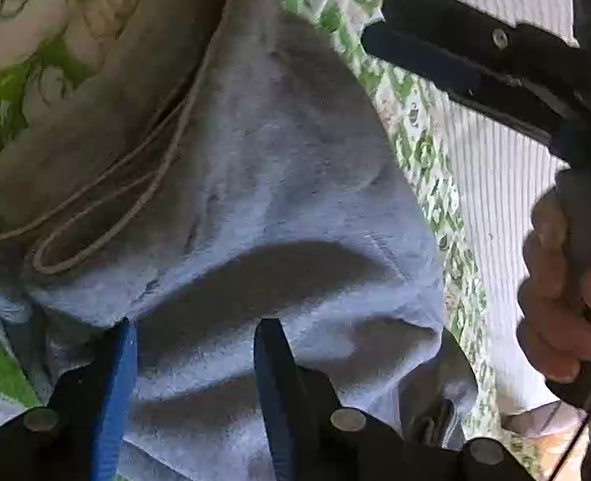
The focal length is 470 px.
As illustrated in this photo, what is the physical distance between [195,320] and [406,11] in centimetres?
14.2

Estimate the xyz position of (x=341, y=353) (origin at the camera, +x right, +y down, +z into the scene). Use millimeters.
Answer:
(23, 53, 215)

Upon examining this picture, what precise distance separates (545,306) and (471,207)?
449mm

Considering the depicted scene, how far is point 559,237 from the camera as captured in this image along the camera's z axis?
0.187 meters

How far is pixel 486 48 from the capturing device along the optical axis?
16.3 centimetres

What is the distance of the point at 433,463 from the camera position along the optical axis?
0.263 ft

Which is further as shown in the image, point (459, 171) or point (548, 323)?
point (459, 171)

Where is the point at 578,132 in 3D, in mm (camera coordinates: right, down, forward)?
(126, -43, 172)

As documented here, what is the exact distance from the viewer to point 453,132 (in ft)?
1.815

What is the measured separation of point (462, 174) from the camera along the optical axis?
592 millimetres

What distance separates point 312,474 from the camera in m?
0.076

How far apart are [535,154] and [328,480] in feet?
1.909

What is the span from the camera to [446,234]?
497 mm

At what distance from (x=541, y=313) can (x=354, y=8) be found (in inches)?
9.02

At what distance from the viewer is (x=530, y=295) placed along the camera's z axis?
21.0cm

